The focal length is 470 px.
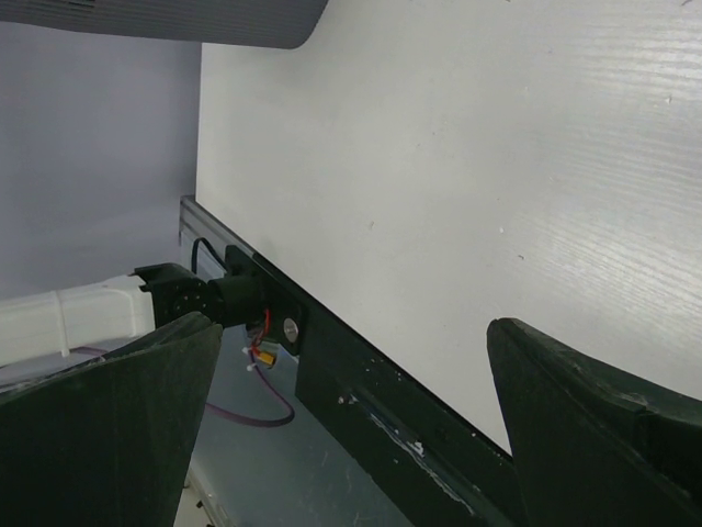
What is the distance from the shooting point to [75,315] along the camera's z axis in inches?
18.30

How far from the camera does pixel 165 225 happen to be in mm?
813

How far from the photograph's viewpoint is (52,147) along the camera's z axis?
0.669 m

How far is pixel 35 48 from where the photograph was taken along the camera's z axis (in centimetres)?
60.8

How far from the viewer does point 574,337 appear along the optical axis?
0.299 meters

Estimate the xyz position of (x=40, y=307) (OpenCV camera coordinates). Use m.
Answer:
(-0.292, 0.042, 0.447)

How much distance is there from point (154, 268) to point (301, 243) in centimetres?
16.9

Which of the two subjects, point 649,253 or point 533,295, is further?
point 533,295

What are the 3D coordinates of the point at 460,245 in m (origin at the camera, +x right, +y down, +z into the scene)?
(0.084, -0.014, 0.362)

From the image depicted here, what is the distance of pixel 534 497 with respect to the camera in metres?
0.110

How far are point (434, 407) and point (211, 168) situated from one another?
489 mm

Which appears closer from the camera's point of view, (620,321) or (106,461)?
(106,461)

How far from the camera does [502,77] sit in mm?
314

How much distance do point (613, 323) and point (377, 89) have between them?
0.265m

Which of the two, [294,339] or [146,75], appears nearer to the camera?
[294,339]

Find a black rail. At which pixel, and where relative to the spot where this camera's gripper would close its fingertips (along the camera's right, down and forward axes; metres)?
(414,406), offset (0.057, 0.111, 0.276)

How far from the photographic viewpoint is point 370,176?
0.432m

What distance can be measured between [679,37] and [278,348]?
0.512 meters
